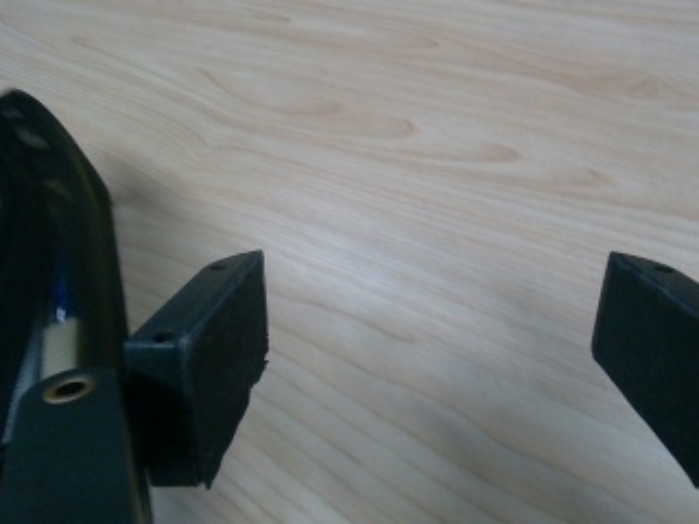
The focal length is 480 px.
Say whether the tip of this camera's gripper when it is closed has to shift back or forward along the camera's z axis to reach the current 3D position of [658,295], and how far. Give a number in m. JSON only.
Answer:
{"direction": "back", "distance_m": 0.033}

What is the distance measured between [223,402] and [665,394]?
7.4 centimetres

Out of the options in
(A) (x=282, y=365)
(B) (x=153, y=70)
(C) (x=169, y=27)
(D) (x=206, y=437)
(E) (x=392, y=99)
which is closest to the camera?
(D) (x=206, y=437)

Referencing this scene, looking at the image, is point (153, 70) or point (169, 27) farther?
point (169, 27)

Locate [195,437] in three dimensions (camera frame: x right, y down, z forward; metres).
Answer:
(-0.022, 0.026, 0.071)

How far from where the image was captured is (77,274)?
134 mm

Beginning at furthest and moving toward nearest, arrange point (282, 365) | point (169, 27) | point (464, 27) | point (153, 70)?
point (169, 27)
point (153, 70)
point (464, 27)
point (282, 365)

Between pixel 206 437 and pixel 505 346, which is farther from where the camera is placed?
pixel 505 346

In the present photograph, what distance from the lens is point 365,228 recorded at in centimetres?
19.3

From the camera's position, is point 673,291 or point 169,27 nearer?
point 673,291

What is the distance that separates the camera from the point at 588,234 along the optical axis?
0.171 metres

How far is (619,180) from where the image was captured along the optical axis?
0.181 meters

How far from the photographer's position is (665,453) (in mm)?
128

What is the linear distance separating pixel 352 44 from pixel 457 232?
0.143m

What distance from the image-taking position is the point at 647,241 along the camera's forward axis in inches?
6.48

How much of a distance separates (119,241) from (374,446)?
14.6 cm

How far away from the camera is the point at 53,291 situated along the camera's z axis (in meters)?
0.127

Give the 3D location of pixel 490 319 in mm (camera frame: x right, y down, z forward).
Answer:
(49, 20, 161)

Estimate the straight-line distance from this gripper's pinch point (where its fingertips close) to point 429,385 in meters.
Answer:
0.054

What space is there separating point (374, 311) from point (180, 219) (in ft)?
0.337

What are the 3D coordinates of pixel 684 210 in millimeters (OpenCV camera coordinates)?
(126, -19, 168)

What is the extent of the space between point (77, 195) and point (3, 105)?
58mm

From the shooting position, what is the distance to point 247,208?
0.212 meters

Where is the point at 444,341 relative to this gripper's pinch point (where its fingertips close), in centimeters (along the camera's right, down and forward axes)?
(1.6, 1.9, 4.9)

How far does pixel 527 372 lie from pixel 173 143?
201 mm

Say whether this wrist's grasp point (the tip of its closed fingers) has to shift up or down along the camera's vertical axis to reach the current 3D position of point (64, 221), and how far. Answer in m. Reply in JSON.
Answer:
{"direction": "up", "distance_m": 0.020}

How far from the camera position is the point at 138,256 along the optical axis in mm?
210
